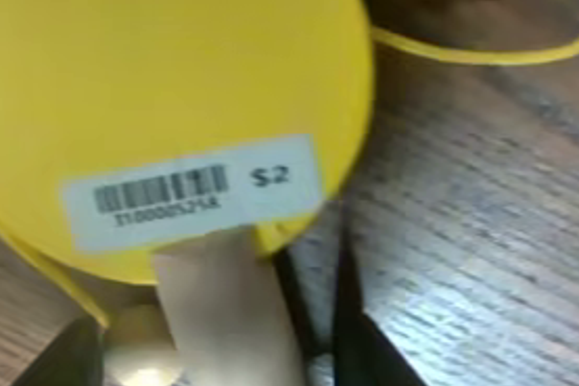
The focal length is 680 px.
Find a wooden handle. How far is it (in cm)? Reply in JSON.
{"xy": [220, 295], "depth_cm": 7.9}
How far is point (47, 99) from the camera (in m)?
0.07
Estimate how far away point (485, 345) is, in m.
0.10
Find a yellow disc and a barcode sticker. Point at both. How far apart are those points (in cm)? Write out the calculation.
Yellow disc: pixel (151, 38), depth ≈ 7.2 cm
Barcode sticker: pixel (201, 193), depth ≈ 7.6 cm
Gap in the image plane ≈ 1.8 cm
Depth gap = 7.6 − 7.2 = 0.4 cm
Distance = √(gap in the image plane² + depth gap²) = √(1.8² + 0.4²) = 1.8 cm
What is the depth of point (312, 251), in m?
0.10
